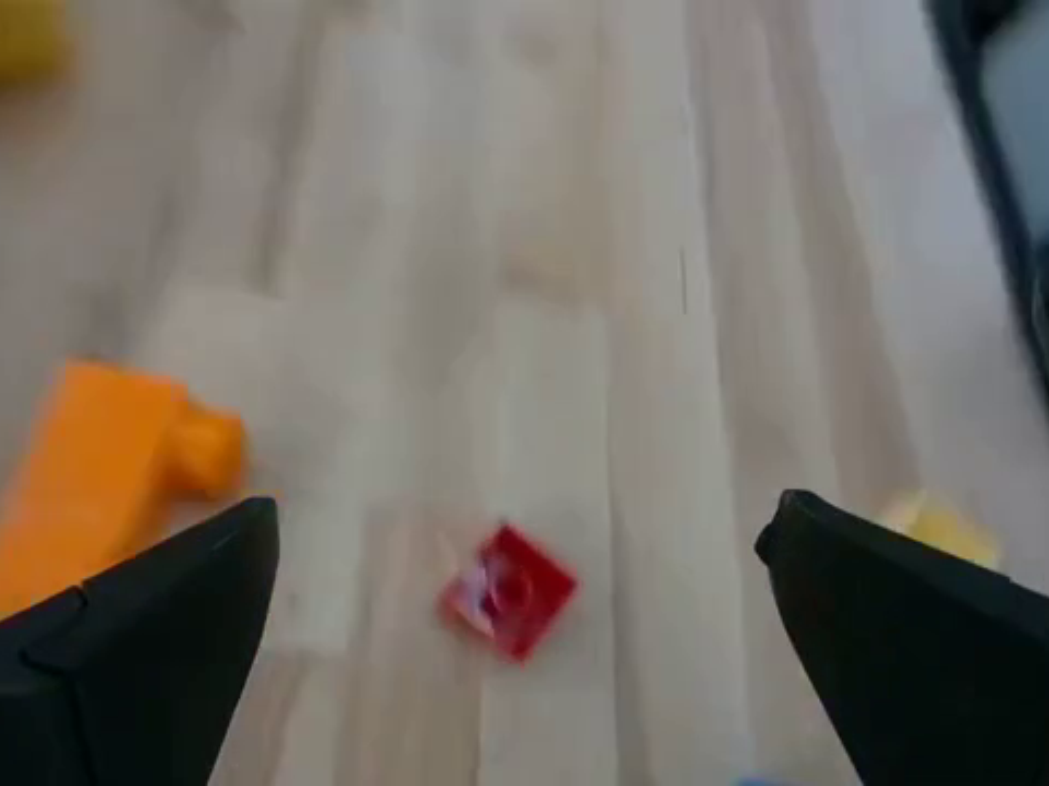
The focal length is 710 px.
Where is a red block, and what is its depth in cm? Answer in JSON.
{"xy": [512, 588], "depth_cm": 22.1}
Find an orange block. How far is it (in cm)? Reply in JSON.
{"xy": [90, 503], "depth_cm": 20.4}
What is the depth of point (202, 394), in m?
0.25
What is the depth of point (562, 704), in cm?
22.6
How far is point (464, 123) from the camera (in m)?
0.32
